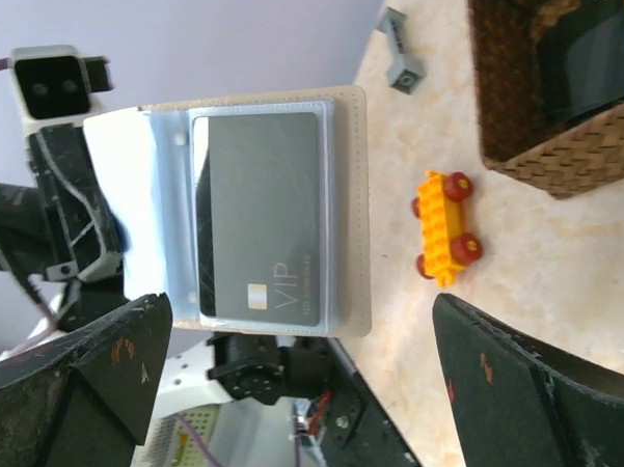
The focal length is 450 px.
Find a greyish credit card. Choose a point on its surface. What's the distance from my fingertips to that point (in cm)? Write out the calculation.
Where the fingertips would meet: pixel (298, 301), depth ≈ 14.9 cm
Greyish credit card: pixel (263, 159), depth ≈ 17.5 cm
Ahead = object depth - fingertip depth = 17.5 - 14.9 = 2.6 cm
Right of the fingertips ≈ -1.5 cm
Down from the fingertips ≈ -5.2 cm
Distance = √(ahead² + right² + down²) = √(2.6² + (-1.5)² + (-5.2)²) = 6.0 cm
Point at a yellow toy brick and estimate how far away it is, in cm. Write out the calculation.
Pixel: (452, 246)
Edge pixels: (443, 174), (451, 284)
Apparent size = √((451 - 443)² + (284 - 174)²) = 110 px
True size ≈ 10.6 cm
Depth = focal length · true size / apparent size = 450 · 10.6 / 110 = 43.4 cm
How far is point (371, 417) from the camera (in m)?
0.486
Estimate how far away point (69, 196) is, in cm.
27.6
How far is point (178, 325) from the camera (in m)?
0.203
